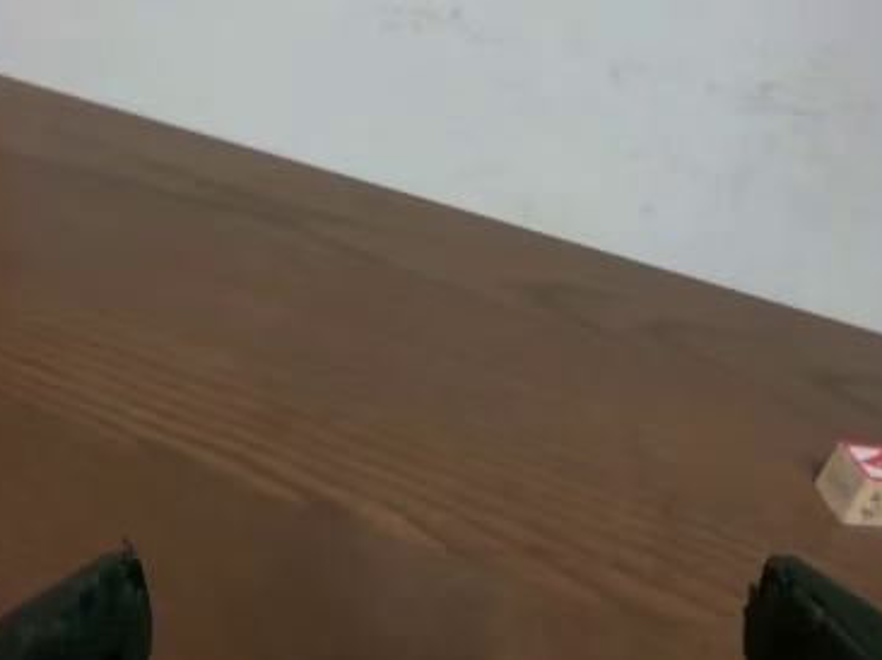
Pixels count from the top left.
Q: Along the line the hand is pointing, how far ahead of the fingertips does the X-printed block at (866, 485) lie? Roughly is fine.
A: 237 millimetres
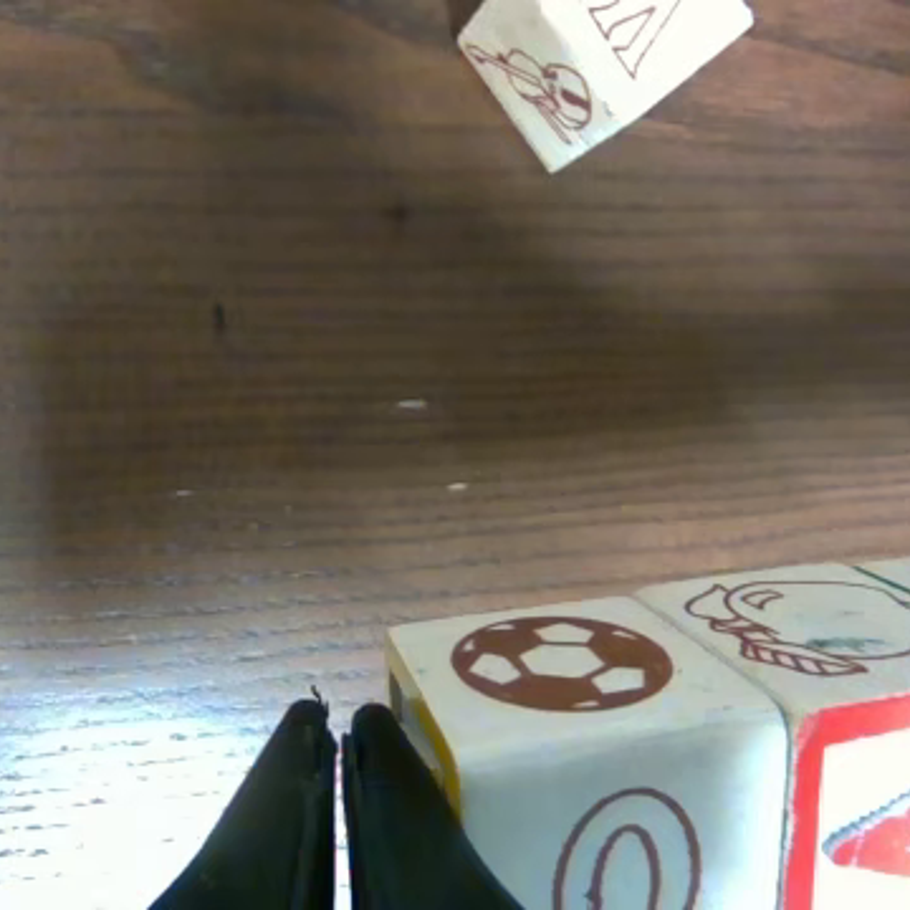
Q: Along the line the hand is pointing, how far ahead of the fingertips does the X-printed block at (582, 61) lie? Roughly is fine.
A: 71 millimetres
